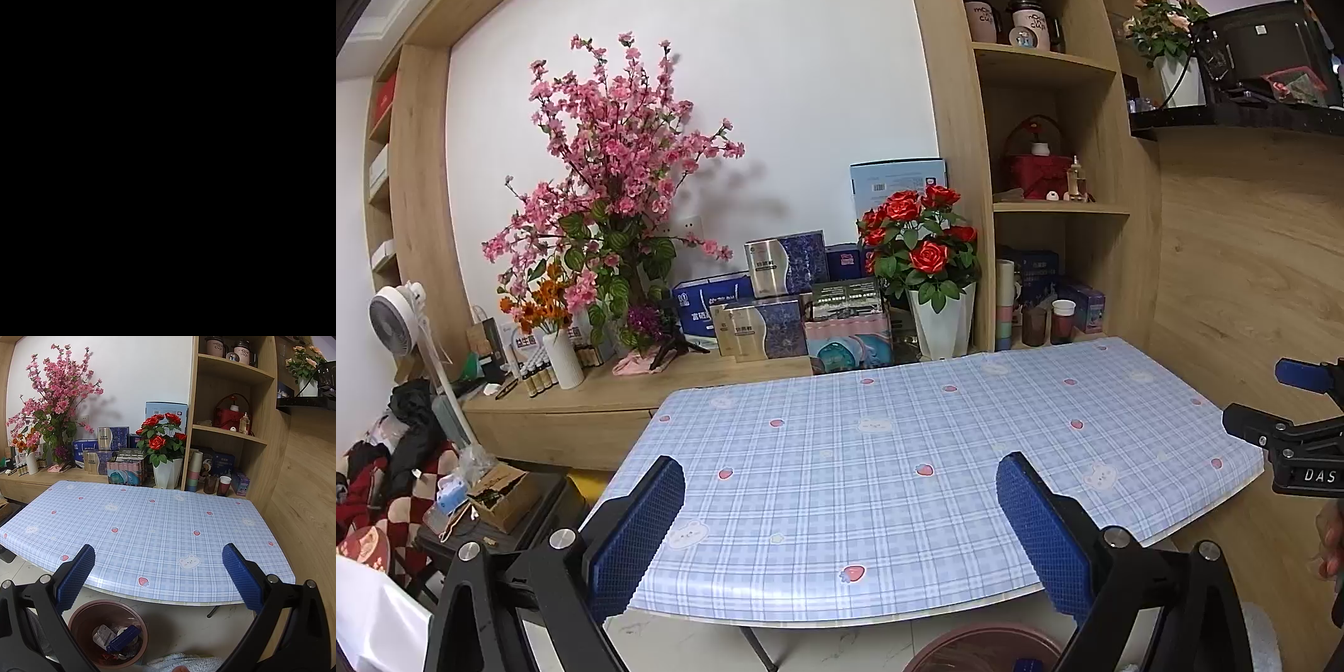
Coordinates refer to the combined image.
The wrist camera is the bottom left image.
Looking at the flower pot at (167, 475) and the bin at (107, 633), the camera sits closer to the bin.
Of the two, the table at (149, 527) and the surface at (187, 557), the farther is the table at (149, 527).
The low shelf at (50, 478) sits 96 cm from the camera.
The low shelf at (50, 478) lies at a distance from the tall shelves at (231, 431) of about 125 cm.
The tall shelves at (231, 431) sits 67 cm from the camera.
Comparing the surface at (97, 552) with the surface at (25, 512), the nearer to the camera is the surface at (97, 552).
